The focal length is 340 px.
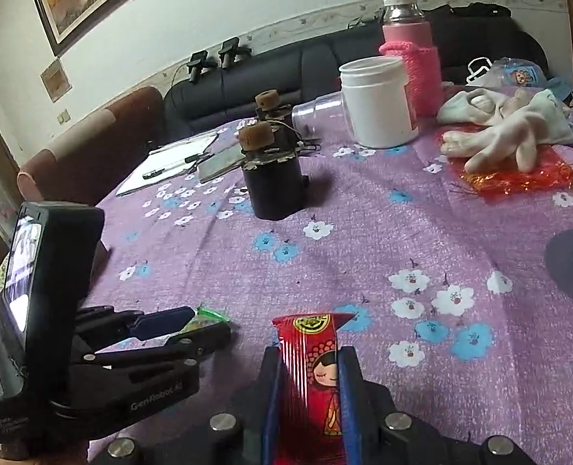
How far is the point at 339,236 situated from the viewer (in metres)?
0.28

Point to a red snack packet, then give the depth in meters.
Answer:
[313,387], 0.101 meters

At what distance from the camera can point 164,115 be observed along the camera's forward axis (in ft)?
5.48

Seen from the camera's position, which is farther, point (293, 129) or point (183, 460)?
point (293, 129)

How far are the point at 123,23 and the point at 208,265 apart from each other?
209.8 cm

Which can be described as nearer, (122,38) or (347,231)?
(347,231)

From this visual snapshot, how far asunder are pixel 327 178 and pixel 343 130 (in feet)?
0.41

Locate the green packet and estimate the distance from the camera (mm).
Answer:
(210, 315), 253 mm

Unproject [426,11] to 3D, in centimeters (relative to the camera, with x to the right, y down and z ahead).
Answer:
(59.5, -101.7, 117.3)

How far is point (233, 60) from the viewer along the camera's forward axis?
1.51 meters

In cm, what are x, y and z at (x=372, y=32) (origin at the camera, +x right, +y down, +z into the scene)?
(34.7, -87.6, 123.5)

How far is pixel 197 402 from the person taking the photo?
195 millimetres

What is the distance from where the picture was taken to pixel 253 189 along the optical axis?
32.7 cm

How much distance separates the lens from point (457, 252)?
0.21 metres

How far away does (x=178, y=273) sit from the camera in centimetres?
32.3

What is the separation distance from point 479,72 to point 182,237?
126.8 centimetres

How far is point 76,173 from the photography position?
1340 millimetres

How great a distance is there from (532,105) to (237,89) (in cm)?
140.3

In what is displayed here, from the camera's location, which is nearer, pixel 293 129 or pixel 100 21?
pixel 293 129
